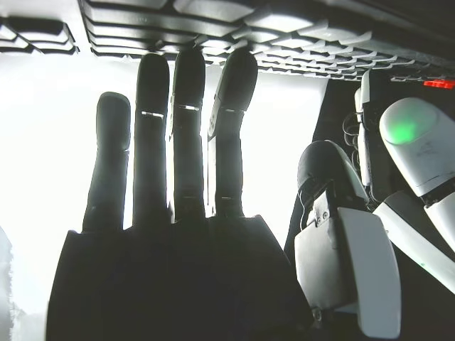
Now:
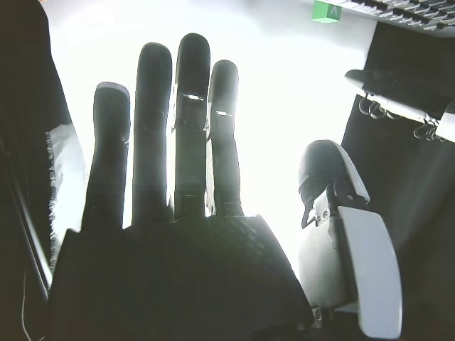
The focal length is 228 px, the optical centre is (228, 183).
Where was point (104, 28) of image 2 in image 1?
[4, 93]
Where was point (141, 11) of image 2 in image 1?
[45, 74]
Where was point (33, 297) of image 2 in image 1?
out of view
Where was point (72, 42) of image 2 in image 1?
out of view
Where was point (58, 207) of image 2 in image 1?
out of view
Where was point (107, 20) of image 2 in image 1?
[6, 86]
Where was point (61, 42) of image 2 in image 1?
out of view
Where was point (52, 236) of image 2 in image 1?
out of view
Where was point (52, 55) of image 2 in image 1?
out of view
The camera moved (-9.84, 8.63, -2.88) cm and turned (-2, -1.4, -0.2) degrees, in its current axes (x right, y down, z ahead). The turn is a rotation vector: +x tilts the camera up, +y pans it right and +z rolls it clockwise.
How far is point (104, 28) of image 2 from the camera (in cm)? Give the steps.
Same point in image 1: (4, 93)
Lens distortion: too large to triangulate
Estimated depth ~ 28.1 cm
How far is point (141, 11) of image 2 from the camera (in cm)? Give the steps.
Same point in image 1: (45, 74)
Lens distortion: too large to triangulate
Estimated depth ~ 28.6 cm
